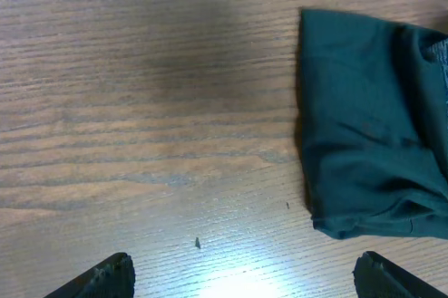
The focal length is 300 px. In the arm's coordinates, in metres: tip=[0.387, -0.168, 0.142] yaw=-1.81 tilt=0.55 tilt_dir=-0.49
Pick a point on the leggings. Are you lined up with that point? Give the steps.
Leggings: pixel (371, 136)
Where the gripper would land: (217, 217)
Error right in the image ≈ 0.130 m
Error up in the image ≈ 0.070 m
Image right, in the arm's axes = (cos(yaw), sin(yaw)) = (cos(-1.81), sin(-1.81)) = (-0.237, -0.972)
Image up, in the arm's axes = (-sin(yaw), cos(yaw)) = (0.972, -0.237)
Move = error right × image right + error up × image up = 0.130 × (-0.237, -0.972) + 0.070 × (0.972, -0.237) = (0.037, -0.143) m
Goal = tip + move = (0.387, -0.168) + (0.037, -0.143) = (0.424, -0.311) m
Length of the move = √(0.037² + (-0.143)²) = 0.148 m
Lined up (within 0.02 m)? 0.148 ≥ 0.02, so no
